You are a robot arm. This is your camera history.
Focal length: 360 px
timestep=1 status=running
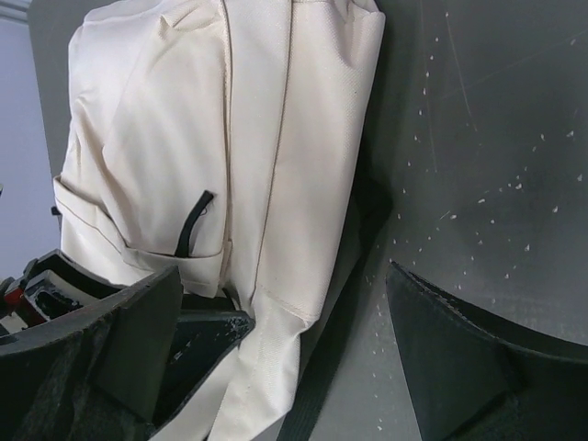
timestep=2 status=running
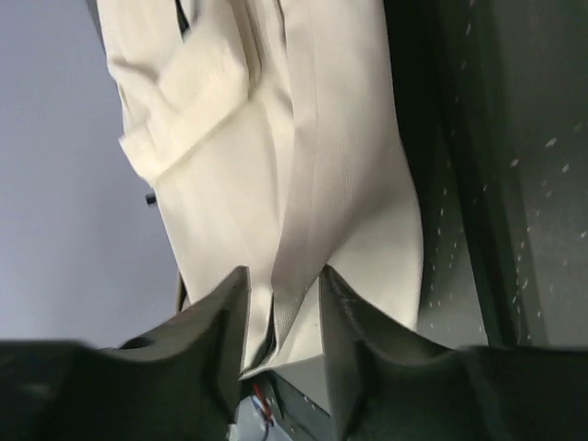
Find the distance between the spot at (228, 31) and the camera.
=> Approximately 17.1 cm.
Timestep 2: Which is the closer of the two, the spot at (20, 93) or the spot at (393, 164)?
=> The spot at (393, 164).
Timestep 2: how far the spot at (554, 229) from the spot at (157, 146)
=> Approximately 25.2 cm.
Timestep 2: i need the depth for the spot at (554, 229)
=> Approximately 14.8 cm.
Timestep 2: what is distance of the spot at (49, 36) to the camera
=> Approximately 67.5 cm.
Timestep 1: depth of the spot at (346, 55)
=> Approximately 17.0 cm.
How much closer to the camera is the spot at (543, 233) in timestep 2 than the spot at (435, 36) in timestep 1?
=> 3.3 cm.
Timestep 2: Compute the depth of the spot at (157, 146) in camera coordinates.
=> Approximately 27.2 cm.
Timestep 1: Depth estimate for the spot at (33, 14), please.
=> Approximately 63.5 cm.
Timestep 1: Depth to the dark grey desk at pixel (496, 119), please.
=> Approximately 17.2 cm.
